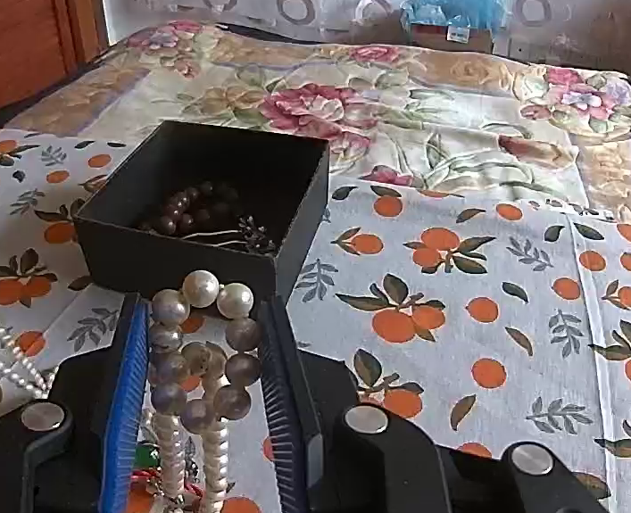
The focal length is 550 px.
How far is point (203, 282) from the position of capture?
0.388ft

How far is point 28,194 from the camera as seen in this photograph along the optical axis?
0.415m

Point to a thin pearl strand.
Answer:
(2,344)

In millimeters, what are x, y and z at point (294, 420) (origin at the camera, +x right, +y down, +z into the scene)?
(-3, 26, 85)

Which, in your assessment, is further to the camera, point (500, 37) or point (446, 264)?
point (500, 37)

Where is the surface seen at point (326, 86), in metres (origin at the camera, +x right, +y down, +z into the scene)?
(0.032, -0.398, 1.265)

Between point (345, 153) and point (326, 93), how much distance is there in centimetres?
30.0

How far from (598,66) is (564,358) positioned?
1987mm

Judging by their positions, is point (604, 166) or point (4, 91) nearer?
point (604, 166)

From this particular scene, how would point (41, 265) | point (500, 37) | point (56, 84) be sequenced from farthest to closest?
point (500, 37)
point (56, 84)
point (41, 265)

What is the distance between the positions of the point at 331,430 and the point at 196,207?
0.323 meters

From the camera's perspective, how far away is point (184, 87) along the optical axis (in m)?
1.244

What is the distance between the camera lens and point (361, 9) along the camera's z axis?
6.593 feet

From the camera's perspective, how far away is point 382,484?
73 millimetres

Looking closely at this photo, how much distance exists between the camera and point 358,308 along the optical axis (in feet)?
1.102

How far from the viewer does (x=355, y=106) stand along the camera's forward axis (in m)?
1.187

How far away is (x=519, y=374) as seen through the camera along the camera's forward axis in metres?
0.297

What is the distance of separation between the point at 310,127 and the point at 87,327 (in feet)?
2.814
